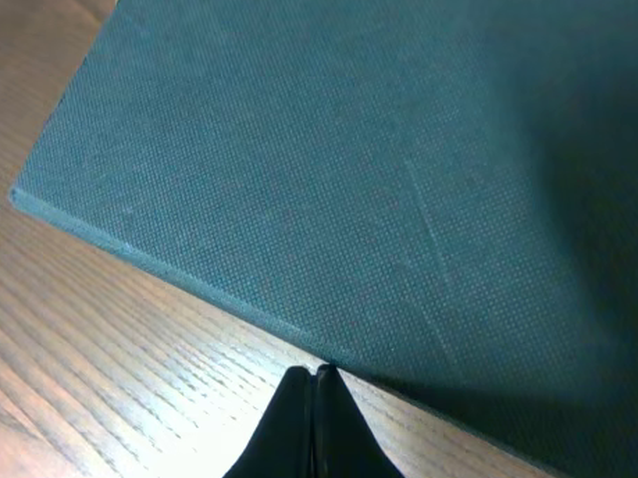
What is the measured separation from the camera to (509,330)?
0.09 m

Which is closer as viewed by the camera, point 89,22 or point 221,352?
point 221,352

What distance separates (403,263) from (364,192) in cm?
1.7

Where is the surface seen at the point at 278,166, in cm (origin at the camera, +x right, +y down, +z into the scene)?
(-0.9, -1.6, 9.8)

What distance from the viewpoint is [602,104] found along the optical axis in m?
0.10

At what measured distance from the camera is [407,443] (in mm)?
160

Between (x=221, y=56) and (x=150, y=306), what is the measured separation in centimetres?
12.3

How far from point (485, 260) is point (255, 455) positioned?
0.06 m

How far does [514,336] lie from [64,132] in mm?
107

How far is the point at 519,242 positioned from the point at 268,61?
68 millimetres

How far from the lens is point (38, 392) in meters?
0.19

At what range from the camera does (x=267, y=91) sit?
0.10 metres

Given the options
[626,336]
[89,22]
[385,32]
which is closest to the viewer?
[626,336]

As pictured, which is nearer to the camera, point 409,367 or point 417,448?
point 409,367

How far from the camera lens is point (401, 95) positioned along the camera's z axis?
101 millimetres

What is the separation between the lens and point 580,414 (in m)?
0.08

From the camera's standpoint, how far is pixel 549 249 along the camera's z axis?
0.296ft

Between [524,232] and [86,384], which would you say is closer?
[524,232]

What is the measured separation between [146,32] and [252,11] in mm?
27

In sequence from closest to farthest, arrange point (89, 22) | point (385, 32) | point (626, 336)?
point (626, 336) < point (385, 32) < point (89, 22)

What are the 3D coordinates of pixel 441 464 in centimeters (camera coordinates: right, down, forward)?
(4.2, 7.8, 15.6)

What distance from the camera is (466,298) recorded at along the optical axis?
8.9cm

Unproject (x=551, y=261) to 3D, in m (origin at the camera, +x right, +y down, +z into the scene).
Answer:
(0.045, 0.004, 0.089)
